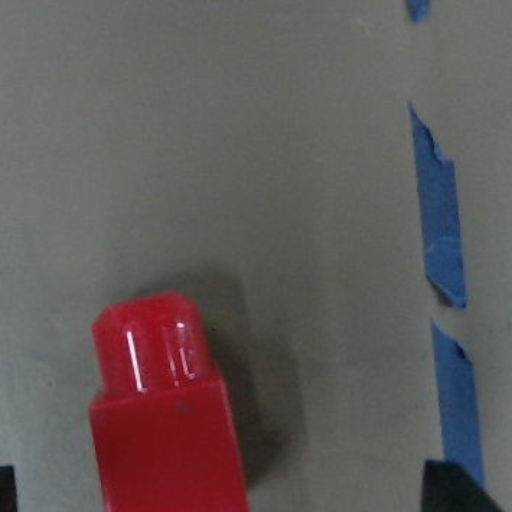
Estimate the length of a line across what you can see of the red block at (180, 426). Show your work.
Real size ≈ 3.0 cm
Endpoints: (93, 441), (231, 418)
Size in pixels = √((231 − 93)² + (441 − 418)²) = 140 px
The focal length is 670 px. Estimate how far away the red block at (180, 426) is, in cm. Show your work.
Depth = focal length × real size / size in pixels = 670 × 3.0 / 140 = 14.4 cm
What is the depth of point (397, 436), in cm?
17.6
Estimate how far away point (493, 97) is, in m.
0.179
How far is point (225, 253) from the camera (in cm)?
17.9
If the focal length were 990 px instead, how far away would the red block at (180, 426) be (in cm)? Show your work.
Depth = focal length × real size / size in pixels = 990 × 3.0 / 140 = 21.2 cm
